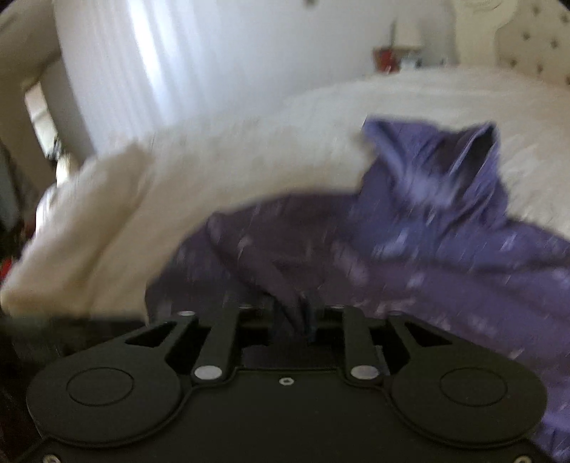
Relative to the camera, the point at (486, 239) sits at a depth of 7.4 inches.
How much farther the point at (98, 200) is than the point at (115, 372) from the camera: 13.5 inches.
The direct distance between the point at (236, 144) and the bedspread @ (214, 171) works out to 4.1 inches.
From where the picture was taken, the point at (237, 203) is about 14.3 inches away.
The bedspread @ (214, 171) has a depth from the camera of 18.0 inches.
The camera is separated from the point at (341, 92) by 27.9 inches.
The photo places the point at (236, 144) at a depth of 20.7 inches.
